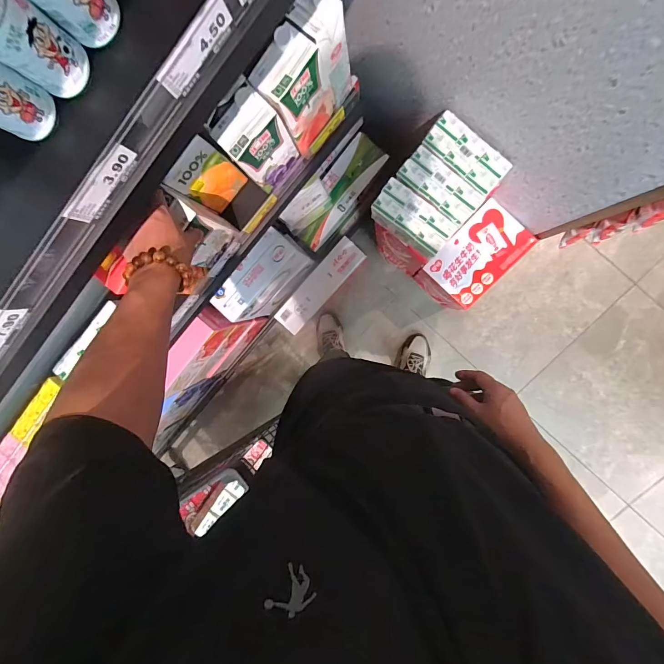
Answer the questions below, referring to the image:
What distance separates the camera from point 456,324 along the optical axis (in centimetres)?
132.4

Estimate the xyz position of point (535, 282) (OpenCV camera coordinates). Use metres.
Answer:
(0.748, -0.181, 1.253)

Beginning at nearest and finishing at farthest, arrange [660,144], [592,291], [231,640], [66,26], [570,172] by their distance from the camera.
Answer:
[231,640], [66,26], [660,144], [570,172], [592,291]

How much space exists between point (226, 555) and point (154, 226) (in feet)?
1.34

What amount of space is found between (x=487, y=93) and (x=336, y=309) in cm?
82.5

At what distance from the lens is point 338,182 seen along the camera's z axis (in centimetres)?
98.9

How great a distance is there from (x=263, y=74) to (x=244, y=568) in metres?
0.57

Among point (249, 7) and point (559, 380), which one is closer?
point (249, 7)

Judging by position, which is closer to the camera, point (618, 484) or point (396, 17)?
point (396, 17)

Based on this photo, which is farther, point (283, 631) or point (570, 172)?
point (570, 172)

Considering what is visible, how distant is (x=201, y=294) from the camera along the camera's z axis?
0.72 metres

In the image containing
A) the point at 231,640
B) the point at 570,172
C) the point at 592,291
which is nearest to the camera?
the point at 231,640

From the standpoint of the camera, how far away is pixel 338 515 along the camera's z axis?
9.47 inches

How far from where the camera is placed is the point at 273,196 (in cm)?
65.9

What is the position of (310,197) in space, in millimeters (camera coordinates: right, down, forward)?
(-58, -361, 915)

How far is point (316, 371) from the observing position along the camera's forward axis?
2.051 feet

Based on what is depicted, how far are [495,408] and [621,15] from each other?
0.48 meters

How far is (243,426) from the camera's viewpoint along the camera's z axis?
1484mm

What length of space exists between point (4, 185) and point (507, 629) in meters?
0.58

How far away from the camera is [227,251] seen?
677 millimetres

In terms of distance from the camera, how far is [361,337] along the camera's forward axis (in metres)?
1.35

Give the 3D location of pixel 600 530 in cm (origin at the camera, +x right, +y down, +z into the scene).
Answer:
(28.7, 21.2, 36.5)

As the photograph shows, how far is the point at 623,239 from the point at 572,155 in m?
0.82
